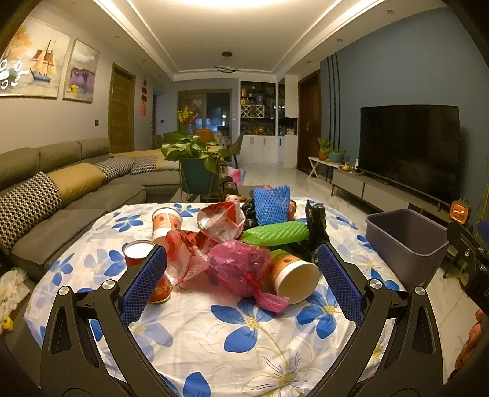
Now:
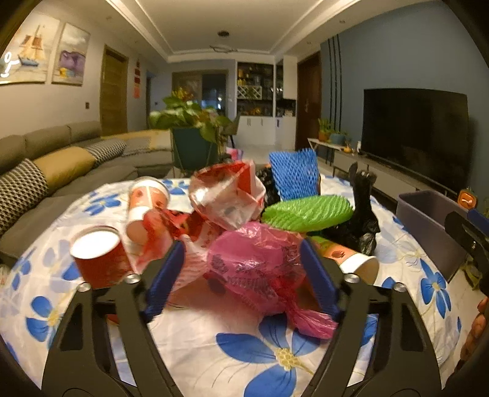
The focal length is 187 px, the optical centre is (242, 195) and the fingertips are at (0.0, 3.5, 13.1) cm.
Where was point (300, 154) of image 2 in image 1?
[276, 190]
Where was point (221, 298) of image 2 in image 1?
[216, 286]
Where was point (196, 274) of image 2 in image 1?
[200, 269]
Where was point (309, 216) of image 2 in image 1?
[265, 237]
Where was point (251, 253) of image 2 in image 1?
[229, 256]
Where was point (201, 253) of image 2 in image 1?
[204, 256]
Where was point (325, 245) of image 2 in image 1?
[282, 255]
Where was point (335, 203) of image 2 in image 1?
[291, 228]
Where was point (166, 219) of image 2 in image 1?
[183, 236]
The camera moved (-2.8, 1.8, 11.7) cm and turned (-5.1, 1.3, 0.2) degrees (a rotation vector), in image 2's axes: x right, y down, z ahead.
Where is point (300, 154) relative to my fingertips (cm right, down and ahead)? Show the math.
Same point in image 1: (276, 190)
Lens distortion: too large to triangulate
Depth by eye ~ 29.5 cm
Right of the camera ~ 9.6 cm
Down from the camera ~ -6.8 cm
From the fingertips = (right, down, depth) - fingertips = (9.6, -6.8, 29.5) - (0.0, 3.5, 13.1) = (9.6, -10.3, 16.4) cm
Between the fingers? no
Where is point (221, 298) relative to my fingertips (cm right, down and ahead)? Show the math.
Same point in image 1: (216, 286)
Lens distortion: significant, but it mostly cancels in the depth
Corrected for the turn = (216, 286) rotated by (5.1, -1.3, -0.2) degrees = (213, 267)
Parallax in y = 267 - 298 = -31 px
Pixels from centre = 267 - 195 = 72 px
Depth = (focal length * move down - pixels from centre * move ahead) / parallax = (187 * 1.8 - 72 * 11.7) / (-31) = (336.6 - 842.4) / (-31) = -505.8 / (-31) = 16.3 cm
Right of the camera ~ -2.1 cm
Down from the camera ~ 10.1 cm
From the fingertips = (right, down, depth) - fingertips = (-2.1, 10.1, 16.3) - (0.0, 3.5, 13.1) = (-2.1, 6.6, 3.2) cm
Between the fingers? no
